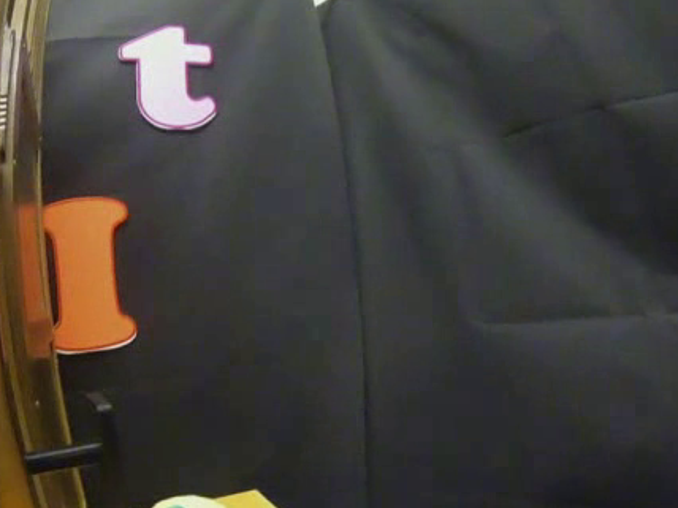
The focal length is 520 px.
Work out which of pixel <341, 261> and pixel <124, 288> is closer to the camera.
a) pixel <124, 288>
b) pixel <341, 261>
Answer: a
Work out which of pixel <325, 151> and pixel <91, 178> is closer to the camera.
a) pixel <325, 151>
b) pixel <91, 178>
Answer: b
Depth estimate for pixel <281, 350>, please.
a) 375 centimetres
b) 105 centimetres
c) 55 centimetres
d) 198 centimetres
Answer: b
